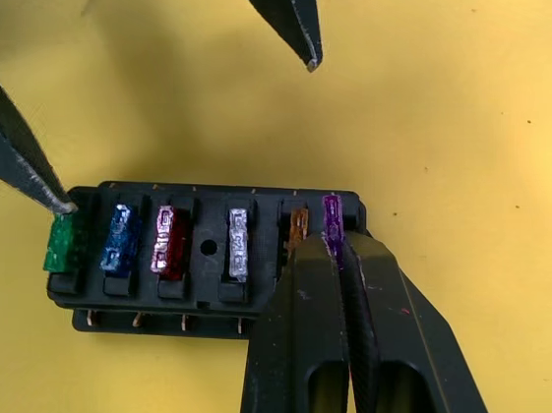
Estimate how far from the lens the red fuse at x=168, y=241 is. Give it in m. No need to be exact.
0.10 m from the camera.
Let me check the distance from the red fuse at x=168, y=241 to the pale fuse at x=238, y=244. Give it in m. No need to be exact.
Somewhere around 0.02 m.
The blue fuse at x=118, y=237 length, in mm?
I'd say 20 mm.
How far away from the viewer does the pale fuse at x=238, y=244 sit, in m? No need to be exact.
0.10 m from the camera.
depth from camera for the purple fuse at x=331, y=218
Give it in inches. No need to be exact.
The purple fuse at x=331, y=218 sits about 4 in away.
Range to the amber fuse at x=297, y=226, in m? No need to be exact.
Maybe 0.11 m.
